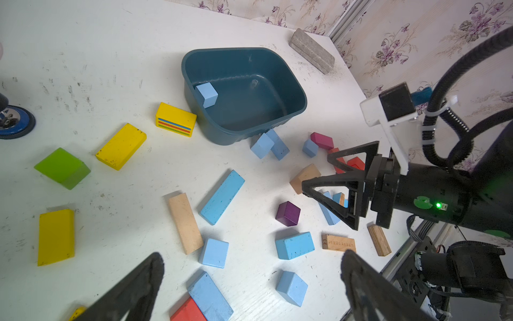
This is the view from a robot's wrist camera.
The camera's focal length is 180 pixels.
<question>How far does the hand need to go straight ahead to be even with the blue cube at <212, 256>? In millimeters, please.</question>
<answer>94 millimeters</answer>
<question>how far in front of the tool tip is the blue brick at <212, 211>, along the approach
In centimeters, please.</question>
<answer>14.6 centimeters</answer>
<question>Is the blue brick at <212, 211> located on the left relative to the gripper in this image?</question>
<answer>Yes</answer>
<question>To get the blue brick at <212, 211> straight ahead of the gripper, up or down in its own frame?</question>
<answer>Down</answer>
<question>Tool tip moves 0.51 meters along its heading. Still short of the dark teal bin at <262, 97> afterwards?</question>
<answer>No</answer>
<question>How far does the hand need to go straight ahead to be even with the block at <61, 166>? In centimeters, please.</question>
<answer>11.6 centimeters</answer>
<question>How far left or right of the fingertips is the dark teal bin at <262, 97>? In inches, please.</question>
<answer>Right: 0.9 inches</answer>
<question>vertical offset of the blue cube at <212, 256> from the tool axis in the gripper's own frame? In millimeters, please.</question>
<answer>Down: 128 millimeters</answer>
